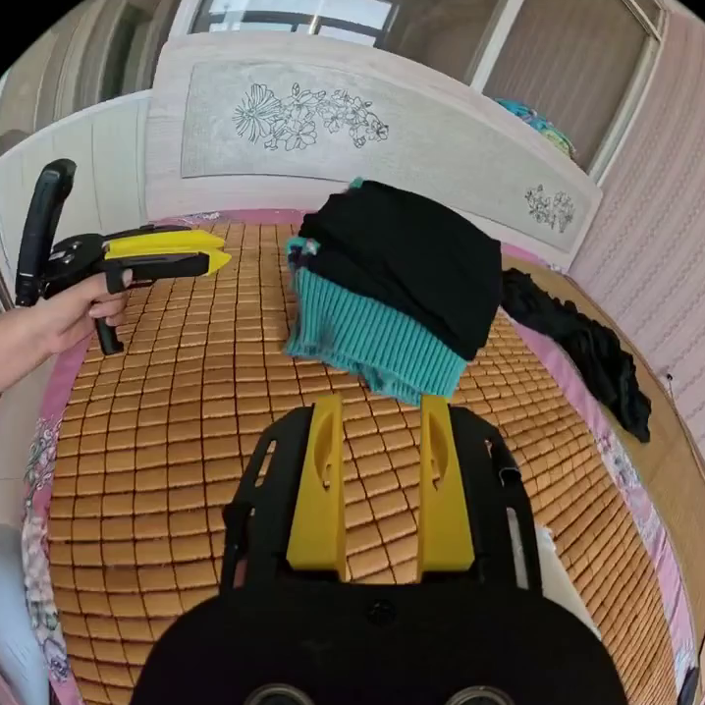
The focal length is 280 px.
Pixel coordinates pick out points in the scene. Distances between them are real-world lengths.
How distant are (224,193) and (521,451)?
90.0cm

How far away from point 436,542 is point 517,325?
0.665m

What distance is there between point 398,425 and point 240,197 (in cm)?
74.9

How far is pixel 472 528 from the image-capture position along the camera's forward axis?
56mm

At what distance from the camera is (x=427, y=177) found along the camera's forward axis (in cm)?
72.9

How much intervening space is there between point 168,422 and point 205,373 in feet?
0.246

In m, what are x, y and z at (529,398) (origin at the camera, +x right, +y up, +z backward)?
(0.295, -0.068, -0.398)

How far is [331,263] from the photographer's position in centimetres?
32.0

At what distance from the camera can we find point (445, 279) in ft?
1.063

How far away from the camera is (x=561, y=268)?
1107 millimetres

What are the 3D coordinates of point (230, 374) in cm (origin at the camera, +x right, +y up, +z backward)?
(-14.8, -2.3, -32.1)

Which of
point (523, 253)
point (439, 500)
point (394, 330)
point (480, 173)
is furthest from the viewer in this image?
point (523, 253)

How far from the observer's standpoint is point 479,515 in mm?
59

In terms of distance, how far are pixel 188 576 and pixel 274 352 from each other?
10.80 inches

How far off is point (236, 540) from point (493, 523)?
0.068m

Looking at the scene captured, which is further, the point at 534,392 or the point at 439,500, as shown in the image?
the point at 534,392

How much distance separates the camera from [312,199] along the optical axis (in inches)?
30.43

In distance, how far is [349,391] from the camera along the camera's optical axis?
1.135 ft

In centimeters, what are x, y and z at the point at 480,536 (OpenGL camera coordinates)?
(3.1, -4.5, -5.3)

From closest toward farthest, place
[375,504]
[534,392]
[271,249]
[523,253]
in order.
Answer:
[375,504] < [534,392] < [271,249] < [523,253]

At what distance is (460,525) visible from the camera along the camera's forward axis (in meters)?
0.057

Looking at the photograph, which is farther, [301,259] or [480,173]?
[480,173]

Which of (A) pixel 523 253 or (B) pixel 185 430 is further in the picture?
(A) pixel 523 253
